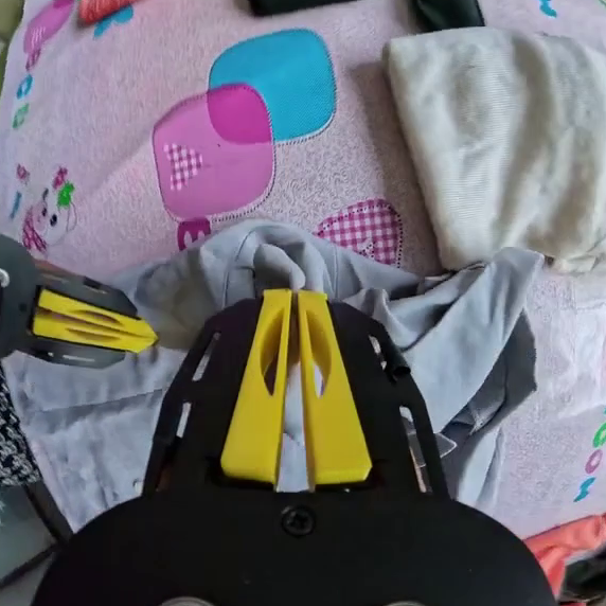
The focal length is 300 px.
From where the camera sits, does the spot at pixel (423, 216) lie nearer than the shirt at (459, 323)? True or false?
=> False.
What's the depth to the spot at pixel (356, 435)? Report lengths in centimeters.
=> Roughly 6.7 centimeters from the viewpoint.
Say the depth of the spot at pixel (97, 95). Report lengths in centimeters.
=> 27.3 centimeters from the camera.
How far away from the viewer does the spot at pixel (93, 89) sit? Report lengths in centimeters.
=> Somewhere near 27.1 centimeters.
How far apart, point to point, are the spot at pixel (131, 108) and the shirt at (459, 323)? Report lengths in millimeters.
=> 413 millimeters
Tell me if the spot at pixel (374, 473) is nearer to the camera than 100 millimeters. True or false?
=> True.
